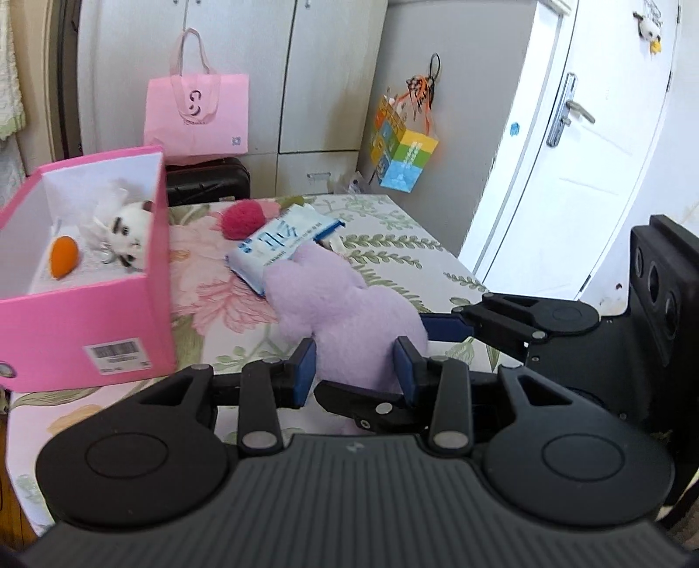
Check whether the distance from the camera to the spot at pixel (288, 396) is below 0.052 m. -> No
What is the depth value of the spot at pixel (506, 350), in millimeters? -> Approx. 171 mm
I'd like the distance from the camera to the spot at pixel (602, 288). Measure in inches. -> Approx. 49.6 in
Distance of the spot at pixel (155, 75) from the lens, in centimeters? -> Approx. 72.0 cm
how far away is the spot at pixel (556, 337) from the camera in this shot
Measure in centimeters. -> Approx. 14.7 cm
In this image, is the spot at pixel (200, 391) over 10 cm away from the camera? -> No
